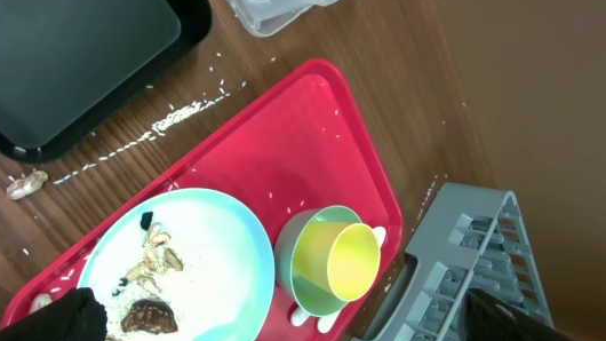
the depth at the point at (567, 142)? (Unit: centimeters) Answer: approximately 63.6 cm
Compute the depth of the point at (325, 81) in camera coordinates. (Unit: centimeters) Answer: approximately 44.0 cm
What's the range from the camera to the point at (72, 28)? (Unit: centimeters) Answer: approximately 26.6 cm
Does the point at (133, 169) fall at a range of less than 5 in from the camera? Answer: nope
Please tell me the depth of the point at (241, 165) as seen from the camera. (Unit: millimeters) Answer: approximately 368 mm
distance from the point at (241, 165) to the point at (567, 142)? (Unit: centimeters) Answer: approximately 56.8 cm
